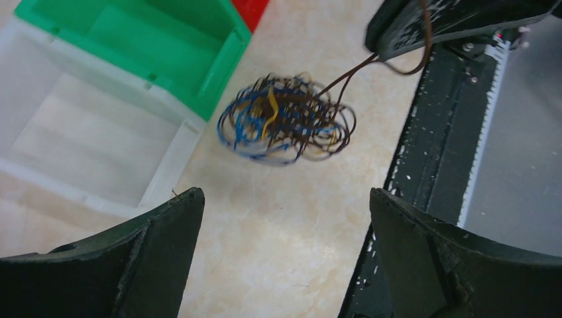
**Question:** Of the left or right border of the picture, which does the green bin located at x=176, y=41 sit nearer to?
**Answer:** Left

**Question:** In a per-half count of items, which half's total, right or left, does the white bin located at x=100, y=135 not add to?
**Answer:** Right

